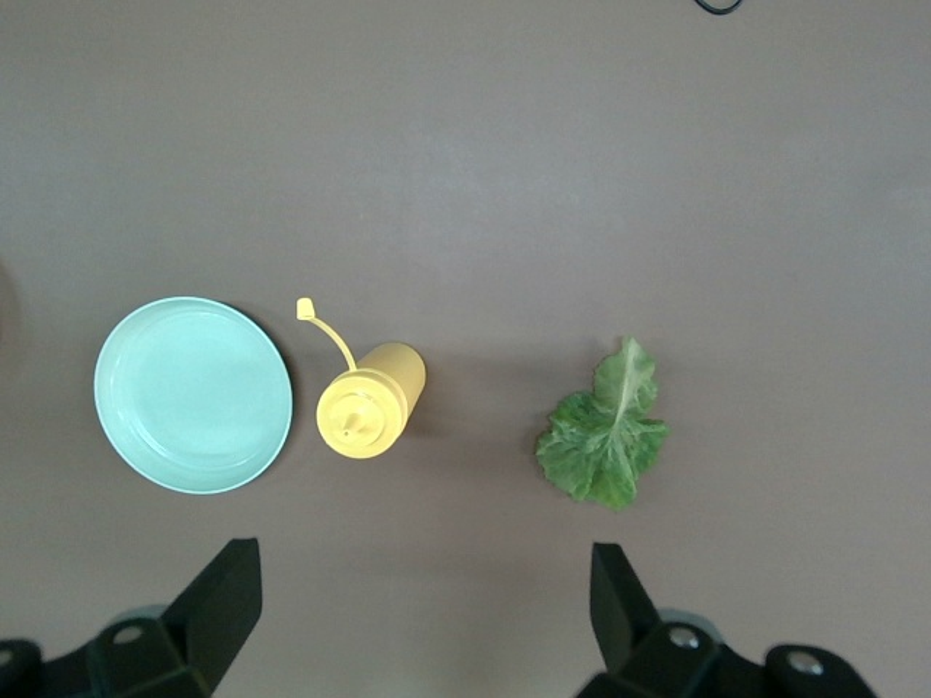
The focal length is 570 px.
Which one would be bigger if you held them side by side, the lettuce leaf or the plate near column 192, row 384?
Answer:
the plate
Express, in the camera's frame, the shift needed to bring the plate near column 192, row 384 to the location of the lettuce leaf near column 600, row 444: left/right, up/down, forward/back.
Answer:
40.6 cm to the right / 5.7 cm down / 1.7 cm back
